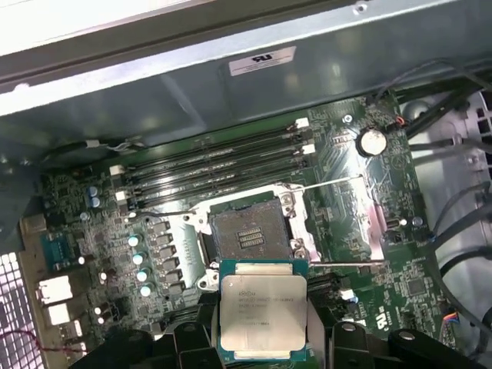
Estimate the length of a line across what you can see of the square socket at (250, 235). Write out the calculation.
True size ≈ 5.9 cm
Edges: (215, 244), (286, 228)
Size in the image = √((286 - 215)² + (244 - 228)²) = 73 px
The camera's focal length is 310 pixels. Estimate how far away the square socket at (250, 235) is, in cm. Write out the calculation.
Distance = focal length · true size / size in the image = 310 · 5.9 / 73 = 25.1 cm
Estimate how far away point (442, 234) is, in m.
0.216
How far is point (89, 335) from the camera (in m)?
0.244
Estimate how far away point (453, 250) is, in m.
0.263
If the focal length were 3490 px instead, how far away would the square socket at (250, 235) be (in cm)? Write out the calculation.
Distance = focal length · true size / size in the image = 3490 · 5.9 / 73 = 282.1 cm
